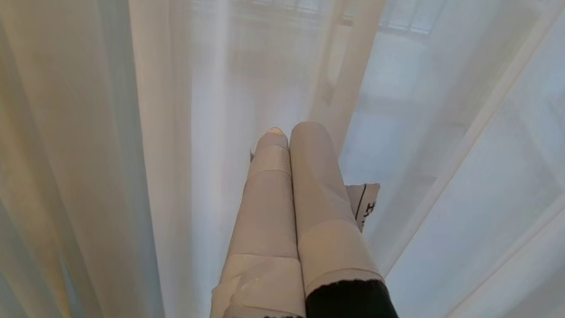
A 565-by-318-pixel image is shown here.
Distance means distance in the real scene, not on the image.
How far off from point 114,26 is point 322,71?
24.3 cm

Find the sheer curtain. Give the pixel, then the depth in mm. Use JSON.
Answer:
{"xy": [44, 128], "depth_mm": 488}

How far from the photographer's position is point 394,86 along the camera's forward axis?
487 millimetres

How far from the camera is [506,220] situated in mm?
624

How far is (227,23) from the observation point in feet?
1.474

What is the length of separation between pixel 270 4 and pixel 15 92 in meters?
0.322

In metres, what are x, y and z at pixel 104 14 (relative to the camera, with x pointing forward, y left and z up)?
(0.428, 0.197, 0.160)

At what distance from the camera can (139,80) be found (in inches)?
17.87

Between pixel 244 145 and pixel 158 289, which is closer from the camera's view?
pixel 244 145

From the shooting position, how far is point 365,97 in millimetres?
498

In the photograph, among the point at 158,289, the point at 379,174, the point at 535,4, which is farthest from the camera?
the point at 158,289

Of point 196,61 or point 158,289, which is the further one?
point 158,289

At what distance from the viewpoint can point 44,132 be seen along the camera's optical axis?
0.492m

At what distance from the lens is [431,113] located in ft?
1.648

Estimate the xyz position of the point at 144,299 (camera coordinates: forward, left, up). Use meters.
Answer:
(0.836, 0.300, -0.306)

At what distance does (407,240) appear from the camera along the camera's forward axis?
0.624 m

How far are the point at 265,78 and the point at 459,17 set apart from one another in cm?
22.1

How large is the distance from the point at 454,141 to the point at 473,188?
11.9 cm
